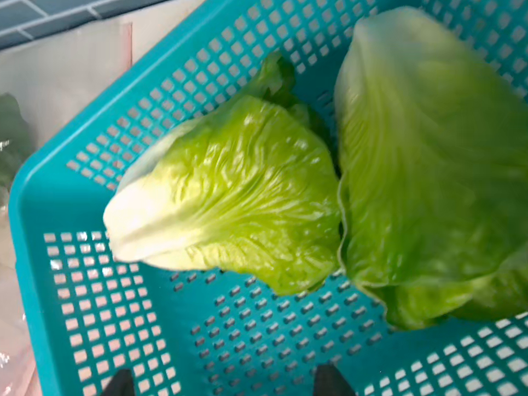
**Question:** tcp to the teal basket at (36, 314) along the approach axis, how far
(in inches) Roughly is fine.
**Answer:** 5in.

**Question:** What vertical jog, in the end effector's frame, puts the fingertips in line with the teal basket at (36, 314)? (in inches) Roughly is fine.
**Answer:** Down 4in.

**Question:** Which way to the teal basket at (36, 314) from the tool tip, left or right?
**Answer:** Left.

